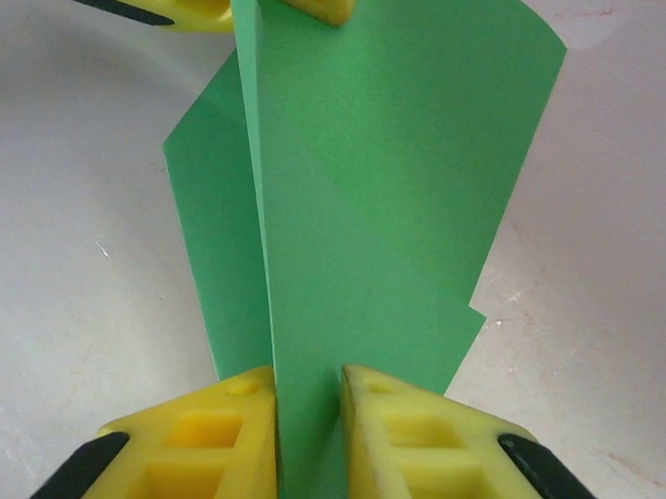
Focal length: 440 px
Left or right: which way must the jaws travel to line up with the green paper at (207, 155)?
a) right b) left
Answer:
b
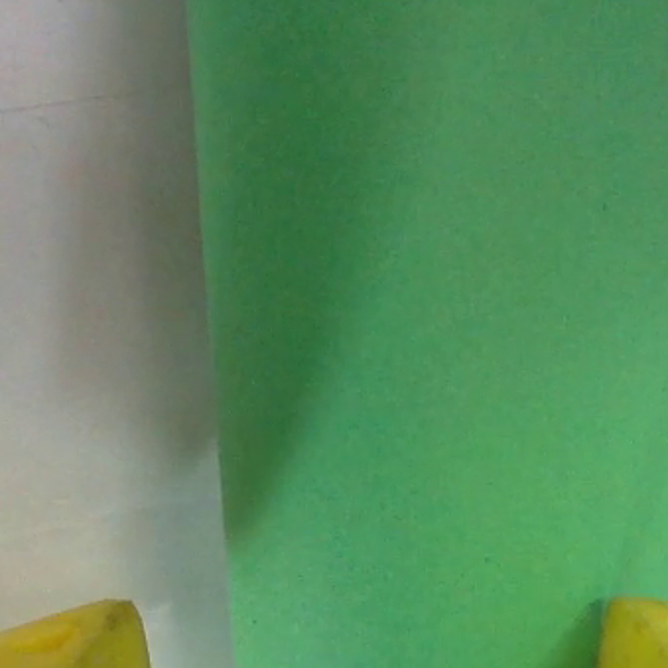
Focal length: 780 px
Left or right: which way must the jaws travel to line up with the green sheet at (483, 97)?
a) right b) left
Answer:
a
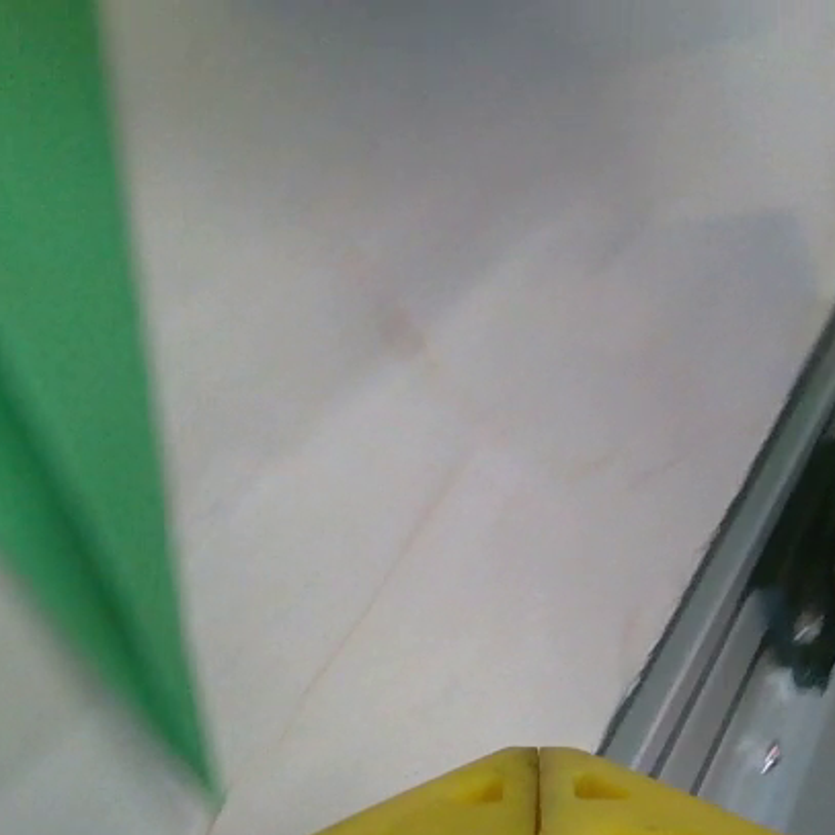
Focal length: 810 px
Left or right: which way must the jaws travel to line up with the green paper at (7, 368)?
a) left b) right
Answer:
a
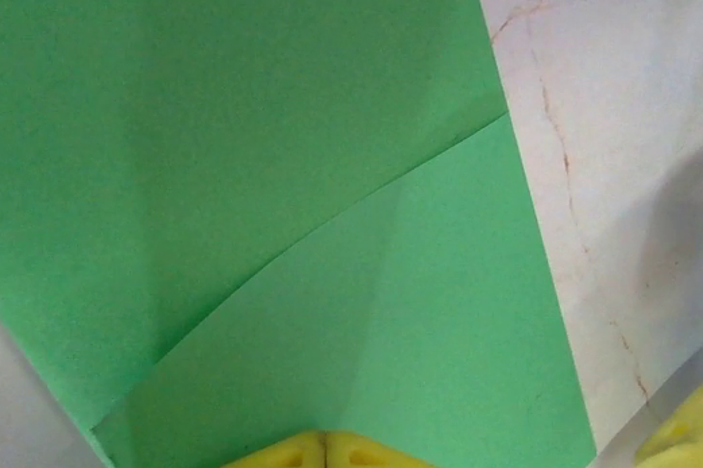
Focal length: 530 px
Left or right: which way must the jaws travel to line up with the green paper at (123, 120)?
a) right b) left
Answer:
b
